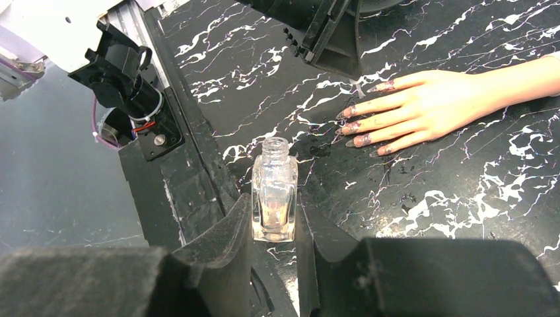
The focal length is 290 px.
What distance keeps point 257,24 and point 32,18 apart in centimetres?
31.9

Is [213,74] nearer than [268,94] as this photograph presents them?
No

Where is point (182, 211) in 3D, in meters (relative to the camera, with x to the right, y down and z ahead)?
(-0.141, 0.071, 0.410)

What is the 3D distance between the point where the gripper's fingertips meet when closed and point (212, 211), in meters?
0.271

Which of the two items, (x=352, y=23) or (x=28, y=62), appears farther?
(x=28, y=62)

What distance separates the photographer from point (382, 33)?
1.436 feet

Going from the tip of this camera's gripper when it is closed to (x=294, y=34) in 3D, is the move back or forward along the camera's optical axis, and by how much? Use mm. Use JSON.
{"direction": "forward", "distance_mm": 153}

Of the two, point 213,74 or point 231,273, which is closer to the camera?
point 231,273

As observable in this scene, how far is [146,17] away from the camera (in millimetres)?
615

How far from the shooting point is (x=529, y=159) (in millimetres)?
323

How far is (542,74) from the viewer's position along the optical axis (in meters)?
0.314

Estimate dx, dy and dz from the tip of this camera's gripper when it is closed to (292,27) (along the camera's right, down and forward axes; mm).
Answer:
(21, -155, 144)

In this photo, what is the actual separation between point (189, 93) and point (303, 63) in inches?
7.87

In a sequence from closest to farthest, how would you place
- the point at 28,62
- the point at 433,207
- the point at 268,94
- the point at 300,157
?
the point at 433,207, the point at 300,157, the point at 268,94, the point at 28,62

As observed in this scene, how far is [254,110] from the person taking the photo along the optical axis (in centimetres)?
44.3

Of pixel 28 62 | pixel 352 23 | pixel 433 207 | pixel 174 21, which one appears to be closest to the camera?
pixel 352 23

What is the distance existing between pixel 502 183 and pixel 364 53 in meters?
0.252

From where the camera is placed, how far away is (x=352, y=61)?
0.331m

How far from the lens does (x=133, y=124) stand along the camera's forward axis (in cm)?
48.8

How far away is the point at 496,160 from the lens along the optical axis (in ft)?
1.088

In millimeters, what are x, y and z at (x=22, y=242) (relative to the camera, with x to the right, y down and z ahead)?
(-417, 131, 459)

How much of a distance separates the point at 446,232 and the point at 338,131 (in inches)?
6.97

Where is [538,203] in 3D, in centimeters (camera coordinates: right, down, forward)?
(27.9, 4.5, 30.6)

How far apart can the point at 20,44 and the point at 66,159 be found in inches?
12.83

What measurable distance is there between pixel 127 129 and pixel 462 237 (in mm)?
522

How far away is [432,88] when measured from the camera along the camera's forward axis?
342 mm

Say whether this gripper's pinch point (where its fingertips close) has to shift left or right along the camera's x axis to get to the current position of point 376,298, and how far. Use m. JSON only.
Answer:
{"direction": "right", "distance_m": 0.020}
